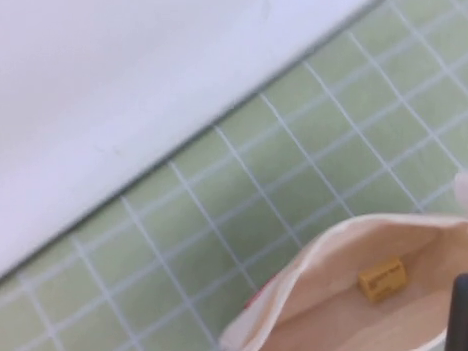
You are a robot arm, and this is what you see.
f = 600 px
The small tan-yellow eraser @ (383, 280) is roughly 2.6 centimeters across.
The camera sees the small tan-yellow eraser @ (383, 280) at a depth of 47.1 centimeters.
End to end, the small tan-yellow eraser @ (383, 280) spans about 3.9 centimeters.
